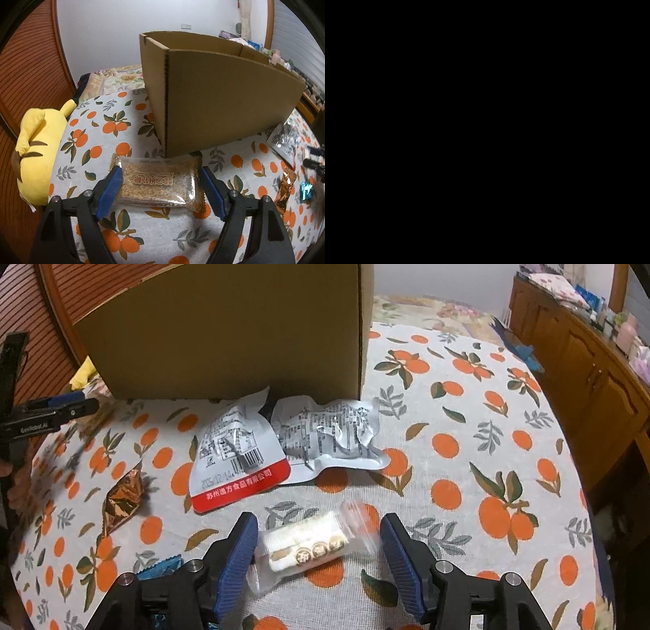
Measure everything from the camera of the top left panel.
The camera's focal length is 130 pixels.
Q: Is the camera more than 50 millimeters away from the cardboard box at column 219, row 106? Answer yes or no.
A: yes
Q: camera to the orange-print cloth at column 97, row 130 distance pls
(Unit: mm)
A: Approximately 186 millimeters.
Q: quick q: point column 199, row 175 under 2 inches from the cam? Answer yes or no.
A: no
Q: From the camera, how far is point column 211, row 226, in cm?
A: Looks like 9.7 centimeters.
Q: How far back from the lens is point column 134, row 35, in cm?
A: About 132.5 centimeters from the camera.
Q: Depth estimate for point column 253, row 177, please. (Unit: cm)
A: Roughly 12.8 centimeters from the viewpoint.
